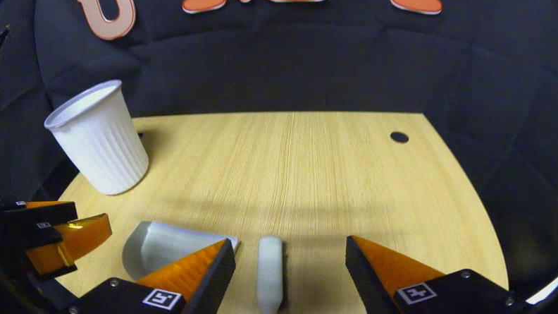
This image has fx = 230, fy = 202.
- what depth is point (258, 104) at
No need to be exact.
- 0.55 meters.
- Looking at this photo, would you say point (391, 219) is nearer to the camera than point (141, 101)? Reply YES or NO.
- YES.
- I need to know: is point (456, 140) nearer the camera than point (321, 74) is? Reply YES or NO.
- NO.
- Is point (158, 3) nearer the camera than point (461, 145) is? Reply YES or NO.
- YES.
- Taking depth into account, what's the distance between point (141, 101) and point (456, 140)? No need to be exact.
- 1.00 meters.
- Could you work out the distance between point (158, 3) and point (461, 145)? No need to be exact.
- 0.98 meters.
